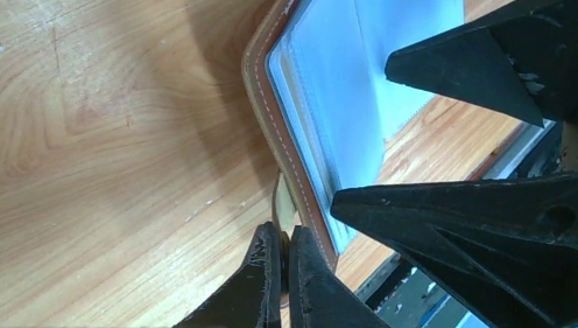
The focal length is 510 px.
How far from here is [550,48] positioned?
0.596ft

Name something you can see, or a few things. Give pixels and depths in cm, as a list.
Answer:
- sleeves (359, 55): 19.5 cm

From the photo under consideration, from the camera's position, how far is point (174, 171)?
174 mm

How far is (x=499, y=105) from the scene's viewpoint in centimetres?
21.1

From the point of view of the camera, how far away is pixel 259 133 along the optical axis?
0.20 meters

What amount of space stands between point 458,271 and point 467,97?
3.11 inches

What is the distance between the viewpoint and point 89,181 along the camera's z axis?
0.502 feet

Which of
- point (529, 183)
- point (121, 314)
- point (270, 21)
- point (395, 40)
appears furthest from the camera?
point (395, 40)

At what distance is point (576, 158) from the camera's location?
186 mm

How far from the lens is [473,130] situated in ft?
1.09

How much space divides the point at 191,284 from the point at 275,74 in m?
0.10

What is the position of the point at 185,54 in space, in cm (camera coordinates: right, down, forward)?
(-3.3, -3.5, 16.2)

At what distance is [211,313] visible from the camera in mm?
83

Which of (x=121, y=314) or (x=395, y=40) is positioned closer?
(x=121, y=314)

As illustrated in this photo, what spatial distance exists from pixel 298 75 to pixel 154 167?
57mm

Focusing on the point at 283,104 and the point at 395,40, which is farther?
the point at 395,40

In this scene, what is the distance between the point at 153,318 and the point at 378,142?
0.12 metres

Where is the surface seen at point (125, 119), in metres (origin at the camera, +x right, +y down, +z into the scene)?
(-0.050, -0.014, 0.155)
